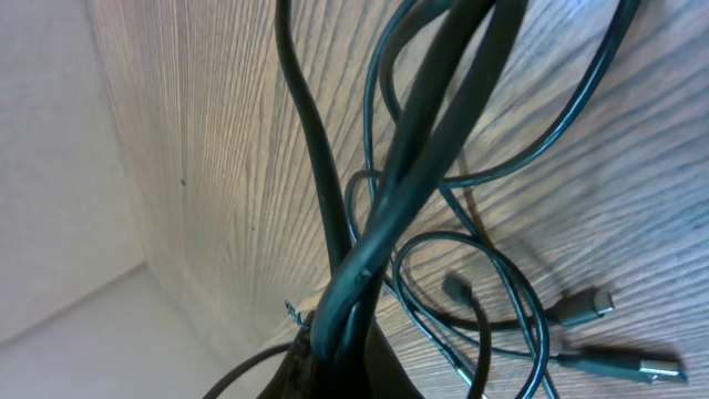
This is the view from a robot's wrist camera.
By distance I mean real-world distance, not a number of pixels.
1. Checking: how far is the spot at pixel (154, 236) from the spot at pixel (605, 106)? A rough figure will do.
Going straight from the spot at pixel (154, 236) to the spot at pixel (605, 106) covers 76 centimeters.
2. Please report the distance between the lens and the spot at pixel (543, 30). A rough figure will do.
Relative to the camera, the spot at pixel (543, 30) sits at a depth of 13 centimeters.
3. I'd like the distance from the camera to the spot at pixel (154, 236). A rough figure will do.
Looking through the camera, the spot at pixel (154, 236) is about 71 centimeters away.
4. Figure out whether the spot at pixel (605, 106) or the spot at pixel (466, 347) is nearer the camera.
Looking at the spot at pixel (466, 347) and the spot at pixel (605, 106), the camera sits closer to the spot at pixel (605, 106).
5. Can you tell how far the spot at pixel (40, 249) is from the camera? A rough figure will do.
The spot at pixel (40, 249) appears at a camera distance of 62 centimeters.
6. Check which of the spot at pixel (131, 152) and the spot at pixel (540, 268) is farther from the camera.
From the camera's viewpoint, the farther of the spot at pixel (131, 152) and the spot at pixel (540, 268) is the spot at pixel (131, 152).
